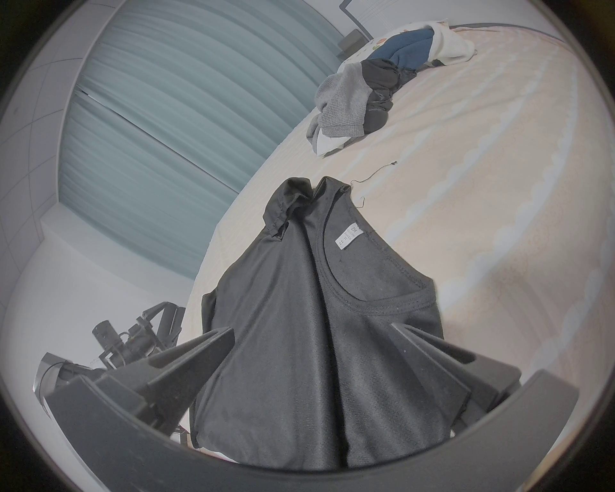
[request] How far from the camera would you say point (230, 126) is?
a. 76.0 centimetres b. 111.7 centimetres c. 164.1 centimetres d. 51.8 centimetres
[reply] b
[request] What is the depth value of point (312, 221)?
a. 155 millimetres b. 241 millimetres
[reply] b
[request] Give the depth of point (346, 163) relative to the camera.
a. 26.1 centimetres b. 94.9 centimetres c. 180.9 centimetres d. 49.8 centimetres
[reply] a
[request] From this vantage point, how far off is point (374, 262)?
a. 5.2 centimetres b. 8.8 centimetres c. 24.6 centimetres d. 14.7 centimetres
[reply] d
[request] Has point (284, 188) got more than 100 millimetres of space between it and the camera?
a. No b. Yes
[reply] b
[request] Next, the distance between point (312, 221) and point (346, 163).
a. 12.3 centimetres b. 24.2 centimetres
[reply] a
